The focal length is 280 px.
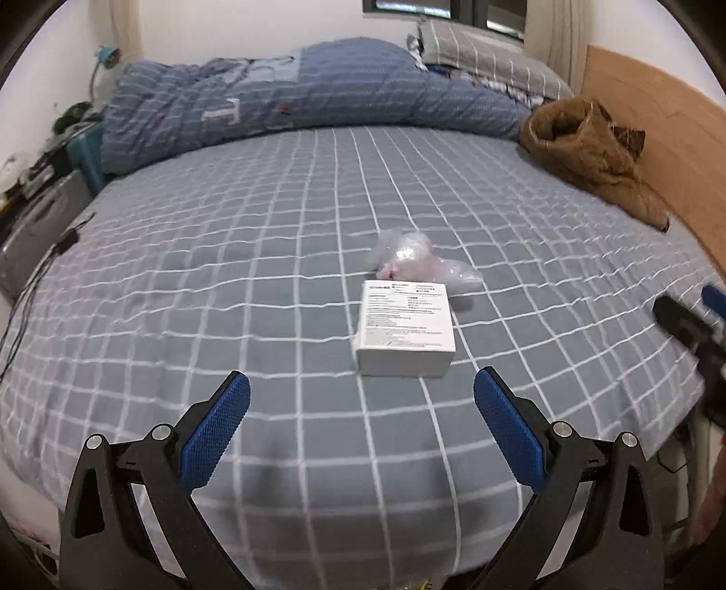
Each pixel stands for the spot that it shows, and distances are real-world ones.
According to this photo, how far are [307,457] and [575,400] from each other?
222 millimetres

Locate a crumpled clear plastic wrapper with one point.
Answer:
(415,261)

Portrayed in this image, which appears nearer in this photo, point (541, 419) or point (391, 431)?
point (541, 419)

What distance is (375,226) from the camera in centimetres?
34.7

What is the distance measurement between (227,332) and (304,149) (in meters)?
0.531

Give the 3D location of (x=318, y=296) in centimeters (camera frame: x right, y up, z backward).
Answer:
(-4.1, 0.2, -26.8)

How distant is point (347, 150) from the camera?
0.581 m

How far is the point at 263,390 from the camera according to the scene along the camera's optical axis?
20.1cm

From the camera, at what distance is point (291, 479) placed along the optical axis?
15.4cm

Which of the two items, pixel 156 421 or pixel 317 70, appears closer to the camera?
pixel 156 421

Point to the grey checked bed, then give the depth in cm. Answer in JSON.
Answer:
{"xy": [227, 282], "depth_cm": 27.7}

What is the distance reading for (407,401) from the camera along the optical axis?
19.6 centimetres

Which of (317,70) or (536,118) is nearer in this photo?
(536,118)

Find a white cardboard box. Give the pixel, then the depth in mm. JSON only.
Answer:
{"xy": [405, 332], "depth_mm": 195}

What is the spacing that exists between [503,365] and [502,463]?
3.43 inches

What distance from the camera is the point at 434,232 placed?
33.8 centimetres

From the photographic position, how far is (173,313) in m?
0.245

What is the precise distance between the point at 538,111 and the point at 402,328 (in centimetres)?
73.8

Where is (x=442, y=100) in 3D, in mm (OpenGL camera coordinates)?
(242, 589, -651)

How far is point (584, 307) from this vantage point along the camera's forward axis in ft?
0.826
